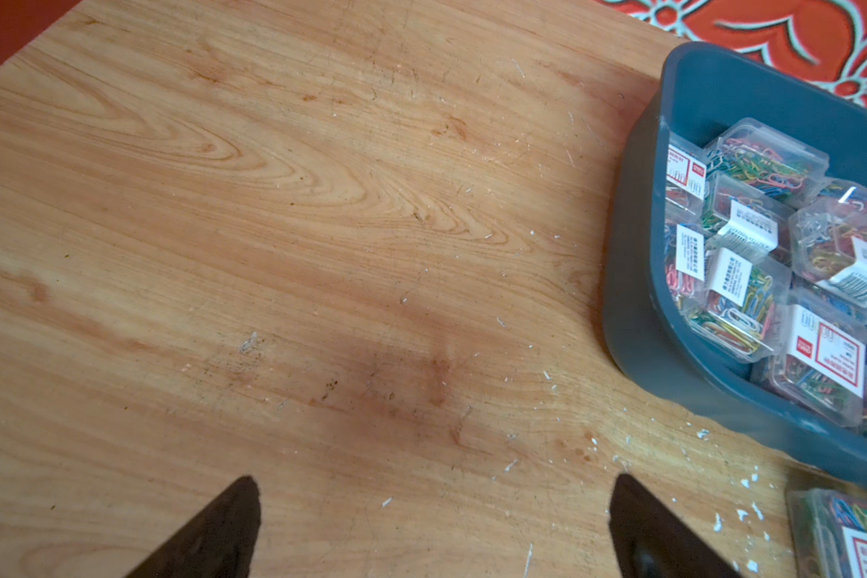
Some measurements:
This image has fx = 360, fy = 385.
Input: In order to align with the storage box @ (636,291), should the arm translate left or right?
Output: right
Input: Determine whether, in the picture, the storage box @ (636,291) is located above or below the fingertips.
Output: above
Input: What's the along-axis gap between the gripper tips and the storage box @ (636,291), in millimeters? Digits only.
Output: 98
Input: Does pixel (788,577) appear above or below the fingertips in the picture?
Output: below
